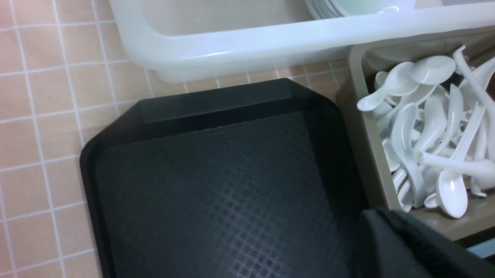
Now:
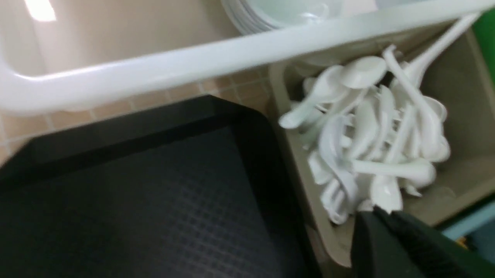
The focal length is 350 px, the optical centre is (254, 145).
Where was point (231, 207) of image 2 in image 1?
[297, 186]
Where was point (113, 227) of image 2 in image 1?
[194, 189]
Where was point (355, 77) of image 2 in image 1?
[426, 73]
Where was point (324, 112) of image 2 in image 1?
[393, 106]
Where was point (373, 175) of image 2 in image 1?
[440, 169]
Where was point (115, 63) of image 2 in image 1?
[232, 30]
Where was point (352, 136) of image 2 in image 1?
[421, 130]
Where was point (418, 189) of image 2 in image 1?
[483, 190]
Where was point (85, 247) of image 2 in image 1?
[169, 203]
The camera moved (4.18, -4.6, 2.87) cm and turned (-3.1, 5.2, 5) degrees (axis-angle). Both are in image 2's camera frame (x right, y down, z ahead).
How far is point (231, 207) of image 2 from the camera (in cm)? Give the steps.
In image 1: (297, 186)
Lens distortion: small
Without the rotation = (297, 186) rotated by (3.1, -5.2, -5) degrees = (267, 164)
Parallax in y = 164 − 207 = -43 px
Pixels from centre = 164 − 145 = 19 px
Depth = (focal length × move down − pixels from centre × move ahead) / parallax = (350 × (-4.6) − 19 × 2.87) / (-43) = (-1610 − 54.53) / (-43) = -1664.53 / (-43) = 38.7 cm
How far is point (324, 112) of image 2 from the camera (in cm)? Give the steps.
In image 1: (393, 106)
Lens distortion: small
Without the rotation = (393, 106) rotated by (3.1, -5.2, -5) degrees = (354, 78)
Parallax in y = 78 − 112 = -34 px
Pixels from centre = 78 − 145 = -67 px
Depth = (focal length × move down − pixels from centre × move ahead) / parallax = (350 × (-4.6) − (-67) × 2.87) / (-34) = (-1610 − (-192.29)) / (-34) = -1417.71 / (-34) = 41.7 cm
